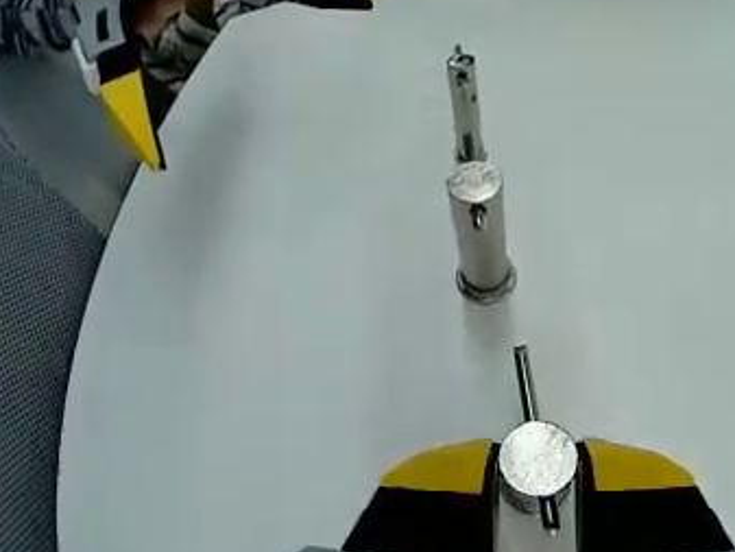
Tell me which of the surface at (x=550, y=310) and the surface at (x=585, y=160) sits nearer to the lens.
The surface at (x=550, y=310).

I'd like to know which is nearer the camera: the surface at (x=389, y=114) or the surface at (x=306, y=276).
The surface at (x=306, y=276).

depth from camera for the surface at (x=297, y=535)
Roughly 167 mm.

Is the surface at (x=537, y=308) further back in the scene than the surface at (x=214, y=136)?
No.

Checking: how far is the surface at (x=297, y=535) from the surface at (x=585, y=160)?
Roughly 233 mm.

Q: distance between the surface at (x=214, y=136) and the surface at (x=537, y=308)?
Roughly 267 mm.

